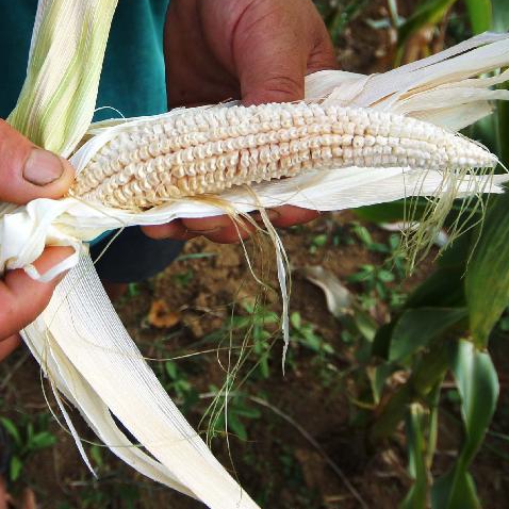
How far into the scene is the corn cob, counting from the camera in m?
0.33 m
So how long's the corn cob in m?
0.15 m
